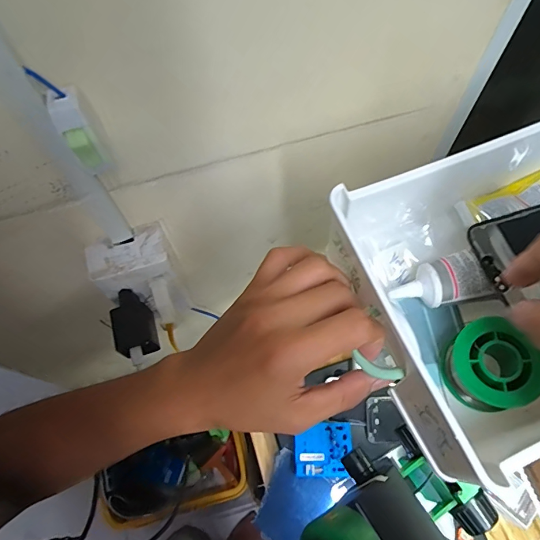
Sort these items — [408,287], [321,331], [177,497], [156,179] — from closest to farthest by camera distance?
[321,331]
[408,287]
[156,179]
[177,497]

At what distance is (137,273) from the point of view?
37.2cm

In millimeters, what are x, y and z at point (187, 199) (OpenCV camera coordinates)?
(-74, -63, 381)

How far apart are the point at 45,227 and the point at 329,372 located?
48.9cm

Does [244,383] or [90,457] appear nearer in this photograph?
[244,383]

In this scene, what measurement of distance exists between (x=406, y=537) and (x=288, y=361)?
12.49 inches

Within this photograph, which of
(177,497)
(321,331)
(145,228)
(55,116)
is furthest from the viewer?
(177,497)

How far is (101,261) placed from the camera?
37.2 centimetres

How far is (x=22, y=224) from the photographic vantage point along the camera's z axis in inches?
13.22

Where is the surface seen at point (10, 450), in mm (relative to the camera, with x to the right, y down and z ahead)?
(-190, 133, 303)

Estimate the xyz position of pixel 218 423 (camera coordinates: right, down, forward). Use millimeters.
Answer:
(-31, 93, 248)

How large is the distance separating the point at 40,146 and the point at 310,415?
242 mm

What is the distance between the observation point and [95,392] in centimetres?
30.2

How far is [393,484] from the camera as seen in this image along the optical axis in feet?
1.414

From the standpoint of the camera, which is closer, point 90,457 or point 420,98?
point 90,457

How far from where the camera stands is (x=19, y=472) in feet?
0.972

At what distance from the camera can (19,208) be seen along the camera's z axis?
0.320 m

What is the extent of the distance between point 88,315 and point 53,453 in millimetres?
227

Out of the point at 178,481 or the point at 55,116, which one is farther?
the point at 178,481

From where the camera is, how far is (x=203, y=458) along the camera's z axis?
3.504ft

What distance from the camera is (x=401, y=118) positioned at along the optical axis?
0.367 meters

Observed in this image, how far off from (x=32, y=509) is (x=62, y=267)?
754mm

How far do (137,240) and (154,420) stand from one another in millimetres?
175
